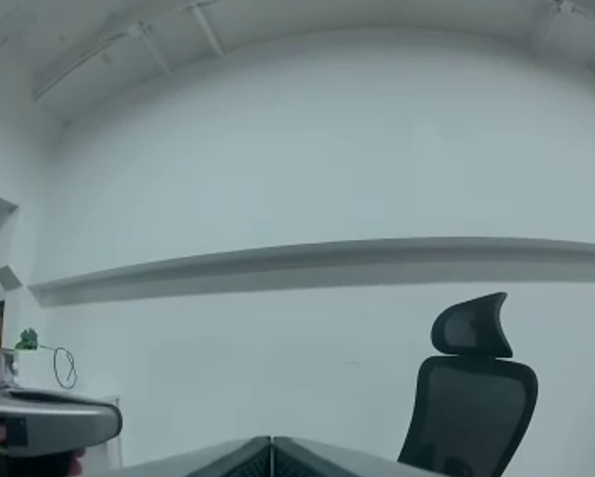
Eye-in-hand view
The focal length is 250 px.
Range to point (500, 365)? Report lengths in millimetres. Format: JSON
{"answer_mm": 470}
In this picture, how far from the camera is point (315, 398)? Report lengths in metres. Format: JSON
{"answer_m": 0.899}
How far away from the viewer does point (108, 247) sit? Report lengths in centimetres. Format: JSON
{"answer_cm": 118.6}
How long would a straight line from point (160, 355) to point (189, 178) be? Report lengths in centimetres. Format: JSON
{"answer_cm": 90.0}
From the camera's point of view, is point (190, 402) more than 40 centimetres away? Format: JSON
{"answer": true}
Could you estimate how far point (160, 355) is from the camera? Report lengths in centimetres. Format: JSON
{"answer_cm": 105.6}
